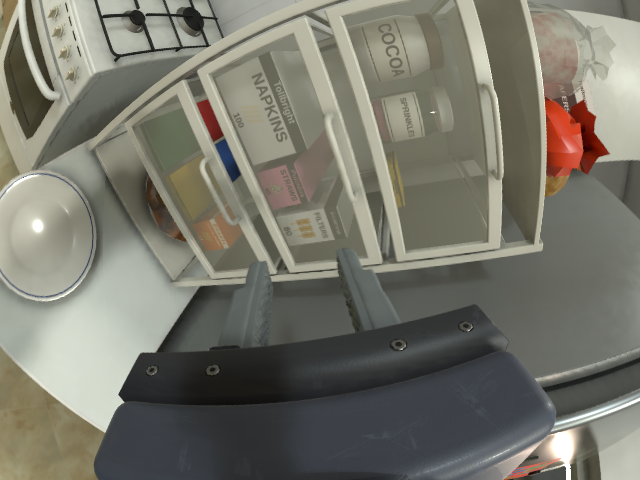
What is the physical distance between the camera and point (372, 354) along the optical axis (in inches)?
2.59

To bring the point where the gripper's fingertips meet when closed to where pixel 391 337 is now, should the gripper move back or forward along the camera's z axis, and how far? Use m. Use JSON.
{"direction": "back", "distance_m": 0.092}

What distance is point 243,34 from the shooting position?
0.645 feet

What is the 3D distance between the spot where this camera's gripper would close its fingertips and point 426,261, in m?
0.191

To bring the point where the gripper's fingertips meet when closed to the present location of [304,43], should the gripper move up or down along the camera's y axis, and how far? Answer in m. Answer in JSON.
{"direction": "up", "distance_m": 0.182}

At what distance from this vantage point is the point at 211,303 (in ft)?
1.718

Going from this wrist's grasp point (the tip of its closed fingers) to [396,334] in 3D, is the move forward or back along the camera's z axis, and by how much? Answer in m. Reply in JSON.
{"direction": "back", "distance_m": 0.091}

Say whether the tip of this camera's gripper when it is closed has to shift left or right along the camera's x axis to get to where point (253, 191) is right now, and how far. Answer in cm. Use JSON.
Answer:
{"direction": "left", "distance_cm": 6.3}

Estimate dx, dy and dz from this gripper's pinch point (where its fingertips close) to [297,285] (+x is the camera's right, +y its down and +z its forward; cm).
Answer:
(-3.0, 6.3, 32.4)

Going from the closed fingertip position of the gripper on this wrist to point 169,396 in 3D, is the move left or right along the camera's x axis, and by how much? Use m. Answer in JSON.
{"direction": "left", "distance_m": 0.029}

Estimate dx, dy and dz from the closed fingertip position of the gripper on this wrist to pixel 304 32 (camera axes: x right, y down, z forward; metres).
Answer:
(-0.003, -0.190, 0.023)

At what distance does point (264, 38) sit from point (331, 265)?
10.08 inches

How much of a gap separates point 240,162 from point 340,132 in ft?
0.364

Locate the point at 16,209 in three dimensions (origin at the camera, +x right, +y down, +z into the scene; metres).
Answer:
(-0.396, -0.040, 0.202)

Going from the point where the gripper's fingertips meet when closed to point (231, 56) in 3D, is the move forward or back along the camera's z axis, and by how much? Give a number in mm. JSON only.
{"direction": "forward", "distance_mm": 45}

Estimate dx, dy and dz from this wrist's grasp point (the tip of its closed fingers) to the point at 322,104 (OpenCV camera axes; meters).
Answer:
(0.012, -0.136, 0.060)

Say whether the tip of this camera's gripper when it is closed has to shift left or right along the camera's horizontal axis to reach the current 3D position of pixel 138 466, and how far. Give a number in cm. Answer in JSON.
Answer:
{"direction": "left", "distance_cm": 2.9}

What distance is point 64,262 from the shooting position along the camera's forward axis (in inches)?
10.68

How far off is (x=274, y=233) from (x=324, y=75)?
0.185 meters

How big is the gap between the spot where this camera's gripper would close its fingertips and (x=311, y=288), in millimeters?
312
